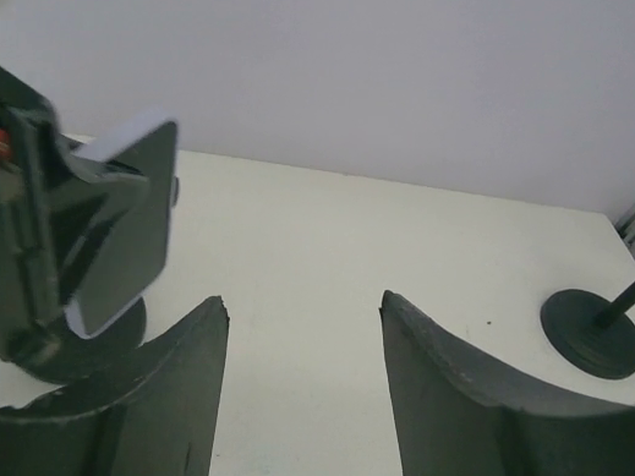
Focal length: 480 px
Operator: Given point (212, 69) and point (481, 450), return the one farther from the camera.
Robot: Between point (212, 69) and point (481, 450), the more distant from the lens is point (212, 69).
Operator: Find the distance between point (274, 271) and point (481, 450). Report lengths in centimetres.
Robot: Point (481, 450) lies at a distance from point (274, 271) of about 45.5 cm.
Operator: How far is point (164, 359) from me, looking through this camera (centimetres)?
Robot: The depth of point (164, 359) is 9.5 cm.
